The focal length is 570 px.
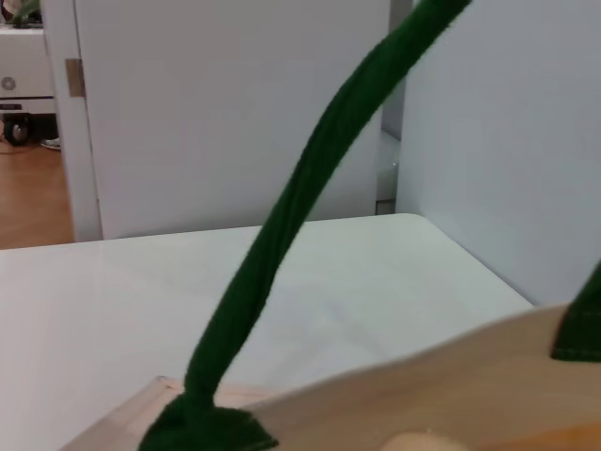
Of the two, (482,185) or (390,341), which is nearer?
(390,341)

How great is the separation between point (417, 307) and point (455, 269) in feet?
0.355

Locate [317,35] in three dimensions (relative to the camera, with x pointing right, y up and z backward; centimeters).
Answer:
(1.4, 24.8, -74.1)

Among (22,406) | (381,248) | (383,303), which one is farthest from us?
(381,248)

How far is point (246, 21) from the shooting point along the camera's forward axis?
70.4 cm

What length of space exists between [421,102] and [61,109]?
47.1 cm

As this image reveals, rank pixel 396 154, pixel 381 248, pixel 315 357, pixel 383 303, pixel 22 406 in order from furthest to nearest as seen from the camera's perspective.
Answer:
pixel 396 154, pixel 381 248, pixel 383 303, pixel 315 357, pixel 22 406

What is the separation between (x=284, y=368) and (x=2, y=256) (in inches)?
15.12

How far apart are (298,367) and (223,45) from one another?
42.0cm

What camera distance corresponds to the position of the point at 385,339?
527 mm

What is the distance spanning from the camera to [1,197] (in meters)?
2.299

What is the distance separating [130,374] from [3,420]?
0.094 m

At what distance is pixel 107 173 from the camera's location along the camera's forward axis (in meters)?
0.716

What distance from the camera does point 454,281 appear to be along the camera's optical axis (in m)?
0.639

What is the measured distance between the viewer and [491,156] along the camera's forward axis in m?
0.651

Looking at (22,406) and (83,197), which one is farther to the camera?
(83,197)

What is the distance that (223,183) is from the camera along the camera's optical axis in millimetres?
773

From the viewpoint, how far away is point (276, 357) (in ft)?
1.629

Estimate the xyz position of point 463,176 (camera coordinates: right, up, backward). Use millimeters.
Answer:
(196, 63, -714)

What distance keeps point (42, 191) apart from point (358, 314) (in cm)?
216.3

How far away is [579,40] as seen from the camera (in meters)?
0.500

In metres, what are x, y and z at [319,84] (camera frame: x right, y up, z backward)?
(0.017, 0.193, -0.768)

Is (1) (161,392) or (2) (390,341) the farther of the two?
(2) (390,341)
